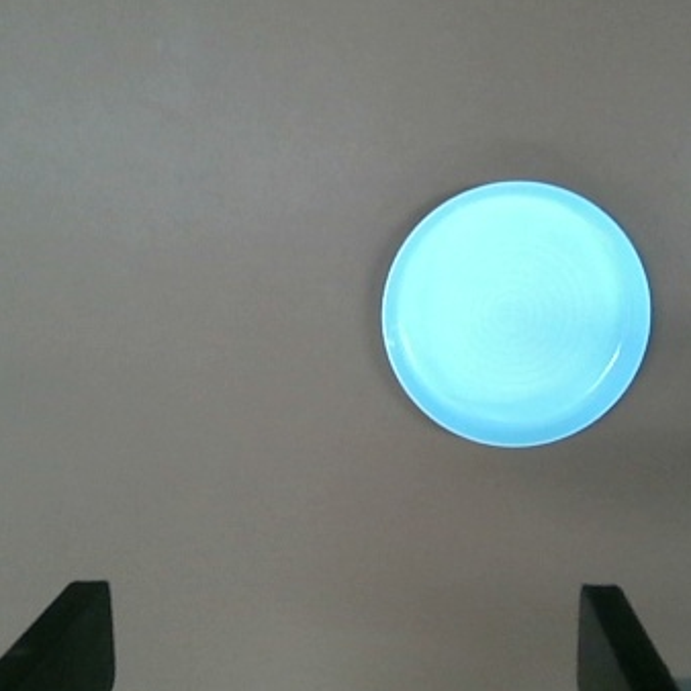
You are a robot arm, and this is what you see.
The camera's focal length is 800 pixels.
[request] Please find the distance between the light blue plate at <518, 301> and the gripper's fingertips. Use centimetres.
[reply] The fingertips are 41.8 cm from the light blue plate at <518, 301>.
